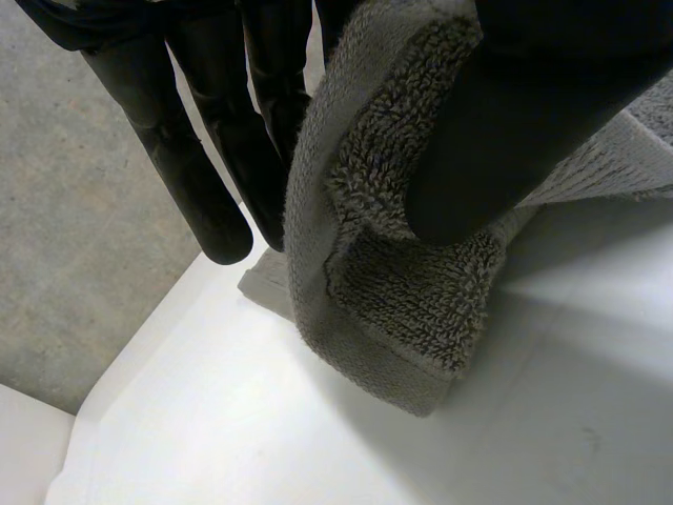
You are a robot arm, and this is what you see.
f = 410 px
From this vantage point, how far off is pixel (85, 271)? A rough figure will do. 0.55 m
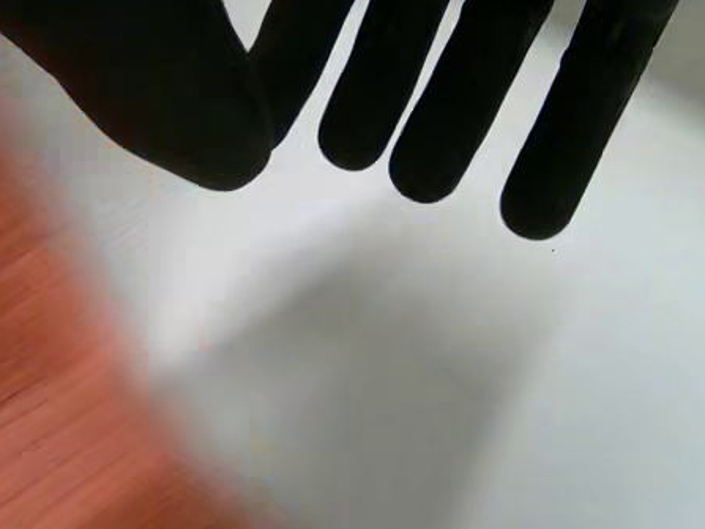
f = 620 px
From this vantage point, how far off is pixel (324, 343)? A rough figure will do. 0.19 m
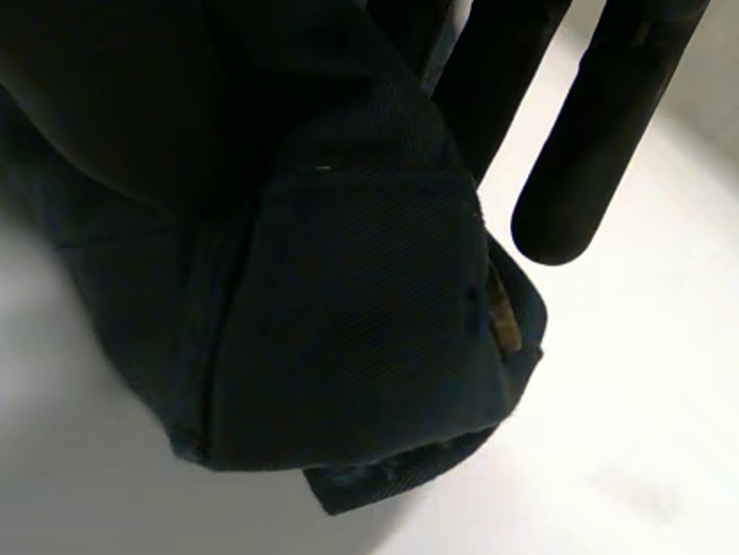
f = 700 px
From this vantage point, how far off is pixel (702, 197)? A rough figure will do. 0.56 m
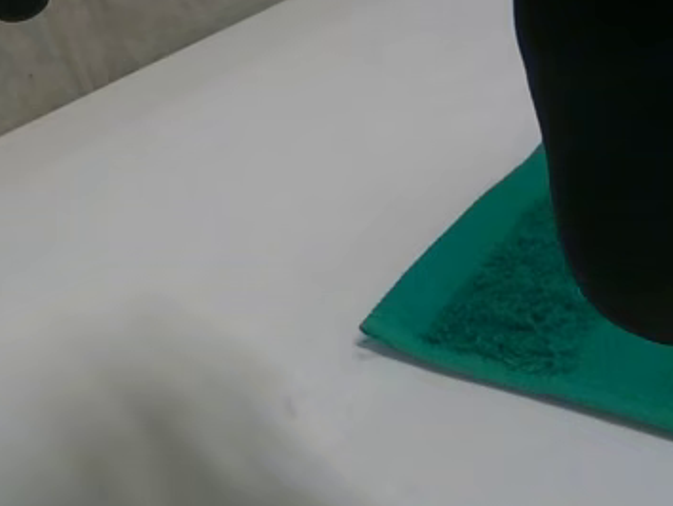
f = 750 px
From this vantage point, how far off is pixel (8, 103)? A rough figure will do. 0.64 m
